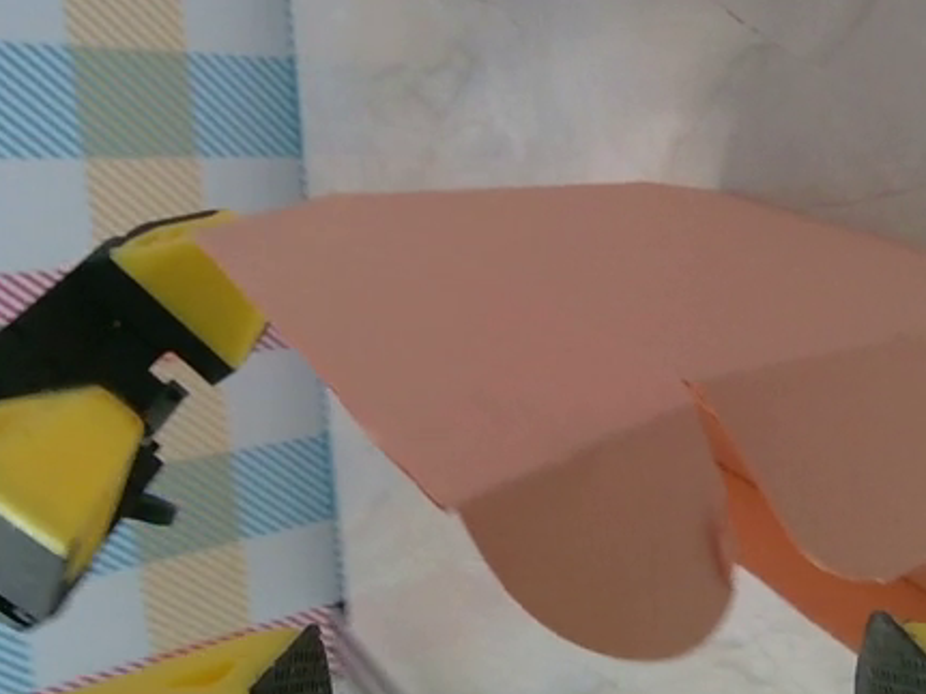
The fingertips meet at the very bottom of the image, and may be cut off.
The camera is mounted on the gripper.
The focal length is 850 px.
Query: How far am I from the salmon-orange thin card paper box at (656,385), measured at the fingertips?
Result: approx 4.5 cm
